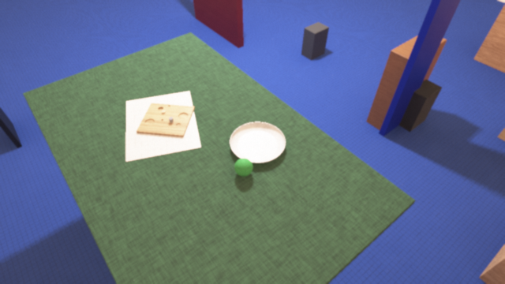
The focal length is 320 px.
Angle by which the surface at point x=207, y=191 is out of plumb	90°
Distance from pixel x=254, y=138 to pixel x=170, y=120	362 millimetres
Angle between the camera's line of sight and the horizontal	47°
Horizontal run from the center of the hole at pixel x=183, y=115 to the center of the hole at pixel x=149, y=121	142 millimetres
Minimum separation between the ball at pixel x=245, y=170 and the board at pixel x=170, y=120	276 millimetres
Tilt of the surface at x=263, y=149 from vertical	90°
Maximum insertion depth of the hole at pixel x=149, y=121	5 millimetres
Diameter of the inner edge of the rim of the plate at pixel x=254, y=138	216 millimetres
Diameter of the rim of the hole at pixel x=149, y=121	41 millimetres
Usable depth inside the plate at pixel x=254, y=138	23 millimetres
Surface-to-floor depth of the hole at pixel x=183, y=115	5 millimetres
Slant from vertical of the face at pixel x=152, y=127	86°
